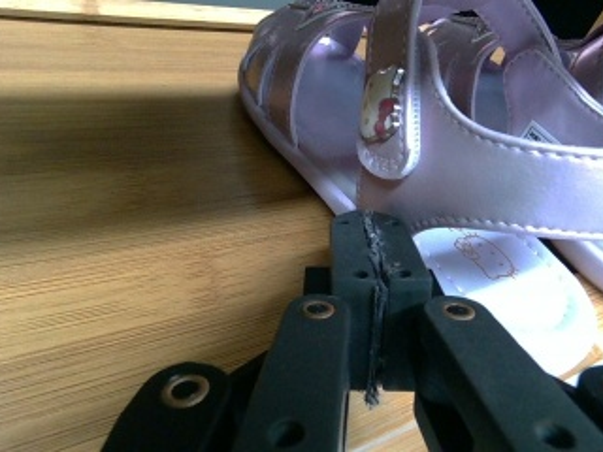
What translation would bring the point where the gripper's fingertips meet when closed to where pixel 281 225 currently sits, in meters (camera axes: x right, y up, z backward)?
(-0.024, 0.008, -0.021)

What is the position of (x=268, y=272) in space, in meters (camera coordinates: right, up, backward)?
(-0.009, -0.013, -0.120)

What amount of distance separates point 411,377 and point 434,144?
0.046 metres

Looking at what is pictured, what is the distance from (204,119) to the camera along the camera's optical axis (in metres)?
0.164

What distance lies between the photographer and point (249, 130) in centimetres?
16.5

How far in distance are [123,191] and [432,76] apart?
97 millimetres

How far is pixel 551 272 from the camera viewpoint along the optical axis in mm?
120

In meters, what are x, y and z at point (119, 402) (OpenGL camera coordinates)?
(-0.038, -0.037, -0.088)

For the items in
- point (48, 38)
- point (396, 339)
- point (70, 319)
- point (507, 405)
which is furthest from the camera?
point (48, 38)

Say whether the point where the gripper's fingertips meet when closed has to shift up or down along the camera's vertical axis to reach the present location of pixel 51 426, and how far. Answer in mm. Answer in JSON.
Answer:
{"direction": "down", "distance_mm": 32}

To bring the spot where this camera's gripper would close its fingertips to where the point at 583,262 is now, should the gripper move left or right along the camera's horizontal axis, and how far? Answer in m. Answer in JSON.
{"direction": "right", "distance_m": 0.077}

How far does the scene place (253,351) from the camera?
102 millimetres

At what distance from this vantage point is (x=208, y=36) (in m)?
0.213

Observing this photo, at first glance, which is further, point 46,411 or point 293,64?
point 293,64

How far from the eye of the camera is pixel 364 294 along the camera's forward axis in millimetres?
74

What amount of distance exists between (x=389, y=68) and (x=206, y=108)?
0.103 metres

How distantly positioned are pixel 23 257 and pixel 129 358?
0.134 ft

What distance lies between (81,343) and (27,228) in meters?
0.040

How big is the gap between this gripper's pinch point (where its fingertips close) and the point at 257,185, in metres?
0.050

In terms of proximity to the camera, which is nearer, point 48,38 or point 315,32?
point 315,32

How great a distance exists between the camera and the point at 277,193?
0.144 meters

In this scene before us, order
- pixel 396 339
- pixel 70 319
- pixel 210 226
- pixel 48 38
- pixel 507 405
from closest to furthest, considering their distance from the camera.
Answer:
pixel 507 405
pixel 396 339
pixel 70 319
pixel 210 226
pixel 48 38

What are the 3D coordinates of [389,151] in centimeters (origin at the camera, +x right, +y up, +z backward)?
(1.9, 1.6, -8.7)

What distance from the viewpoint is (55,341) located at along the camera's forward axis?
95mm

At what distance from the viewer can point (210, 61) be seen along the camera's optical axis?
19.6cm

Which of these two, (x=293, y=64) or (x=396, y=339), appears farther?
(x=293, y=64)
